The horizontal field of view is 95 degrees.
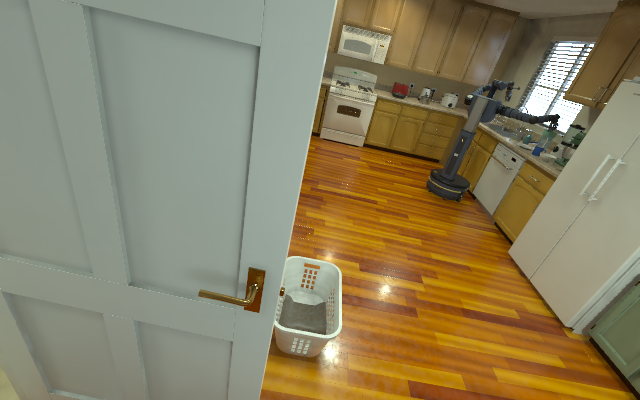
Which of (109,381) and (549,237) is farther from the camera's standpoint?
(549,237)

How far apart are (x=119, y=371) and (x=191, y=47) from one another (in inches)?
41.85

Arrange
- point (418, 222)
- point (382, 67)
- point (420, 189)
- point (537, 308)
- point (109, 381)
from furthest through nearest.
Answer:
point (382, 67)
point (420, 189)
point (418, 222)
point (537, 308)
point (109, 381)

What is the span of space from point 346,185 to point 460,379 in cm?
238.7

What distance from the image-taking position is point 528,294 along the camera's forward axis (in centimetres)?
257.8

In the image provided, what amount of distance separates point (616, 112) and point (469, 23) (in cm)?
297.8

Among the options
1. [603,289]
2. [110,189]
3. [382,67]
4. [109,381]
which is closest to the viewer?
[110,189]

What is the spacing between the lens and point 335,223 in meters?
2.92

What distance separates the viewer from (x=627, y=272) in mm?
1979

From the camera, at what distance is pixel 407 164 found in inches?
192.68

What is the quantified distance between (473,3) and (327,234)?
13.637 ft

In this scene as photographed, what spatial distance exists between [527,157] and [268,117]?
137.82 inches

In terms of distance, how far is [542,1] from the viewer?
3473 millimetres

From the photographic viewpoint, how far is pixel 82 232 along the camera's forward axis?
0.72 meters

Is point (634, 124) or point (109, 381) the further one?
point (634, 124)

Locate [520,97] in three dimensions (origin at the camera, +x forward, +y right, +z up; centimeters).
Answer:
(446.8, 303.9, 155.4)

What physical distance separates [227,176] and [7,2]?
1.467 feet

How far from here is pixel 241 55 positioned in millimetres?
495

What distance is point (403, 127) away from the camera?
16.265ft

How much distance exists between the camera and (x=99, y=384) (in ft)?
3.49

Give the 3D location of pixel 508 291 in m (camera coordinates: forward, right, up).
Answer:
(2.557, 1.635, -0.794)

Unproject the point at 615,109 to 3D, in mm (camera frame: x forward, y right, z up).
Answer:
(2224, 2229, 683)

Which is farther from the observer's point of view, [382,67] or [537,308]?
[382,67]
